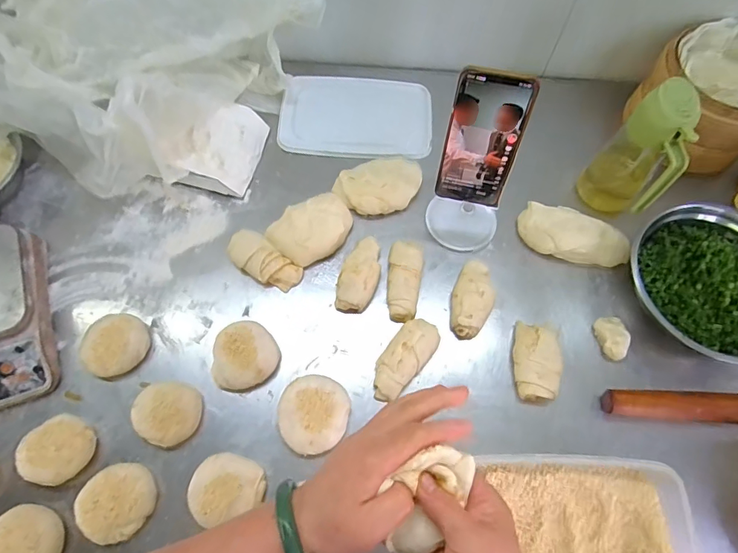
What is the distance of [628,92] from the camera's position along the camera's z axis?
0.68m

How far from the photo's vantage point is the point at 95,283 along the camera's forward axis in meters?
0.60

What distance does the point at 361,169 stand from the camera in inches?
24.52

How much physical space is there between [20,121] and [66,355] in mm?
319

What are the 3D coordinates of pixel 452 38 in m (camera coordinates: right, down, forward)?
(0.126, -0.362, 0.696)

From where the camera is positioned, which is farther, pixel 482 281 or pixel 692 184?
pixel 692 184

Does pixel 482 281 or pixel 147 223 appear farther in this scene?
pixel 147 223

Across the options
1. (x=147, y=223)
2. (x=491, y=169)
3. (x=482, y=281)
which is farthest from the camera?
(x=147, y=223)

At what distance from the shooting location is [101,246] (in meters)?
0.62

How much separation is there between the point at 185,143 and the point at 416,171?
0.34 metres

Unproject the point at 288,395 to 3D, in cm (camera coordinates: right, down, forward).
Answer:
(-9.1, 13.4, 51.7)

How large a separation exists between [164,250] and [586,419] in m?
0.57

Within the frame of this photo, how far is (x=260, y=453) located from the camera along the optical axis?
51.3 cm

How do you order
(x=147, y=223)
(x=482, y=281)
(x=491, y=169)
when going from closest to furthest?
(x=491, y=169)
(x=482, y=281)
(x=147, y=223)

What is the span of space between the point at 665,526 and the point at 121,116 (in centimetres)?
73.2

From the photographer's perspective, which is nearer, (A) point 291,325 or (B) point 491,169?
(B) point 491,169

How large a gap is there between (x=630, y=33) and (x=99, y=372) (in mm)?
842

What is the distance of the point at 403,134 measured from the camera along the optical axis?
27.61 inches

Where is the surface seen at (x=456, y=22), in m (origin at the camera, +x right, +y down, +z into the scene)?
(0.131, -0.378, 0.682)

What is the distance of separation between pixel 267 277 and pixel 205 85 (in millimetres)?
284

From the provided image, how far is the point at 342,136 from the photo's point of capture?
700 millimetres

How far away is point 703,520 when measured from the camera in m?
0.49

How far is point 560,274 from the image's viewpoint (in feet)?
2.00
